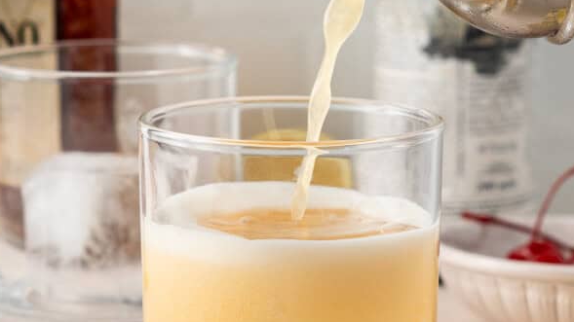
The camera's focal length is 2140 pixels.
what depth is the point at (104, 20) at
81.3 centimeters

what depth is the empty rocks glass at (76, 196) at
69.4 centimeters

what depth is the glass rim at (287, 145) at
55.5 centimeters

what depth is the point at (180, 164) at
57.5 centimeters

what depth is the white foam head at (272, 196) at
57.3 centimeters

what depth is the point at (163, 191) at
58.2 centimeters

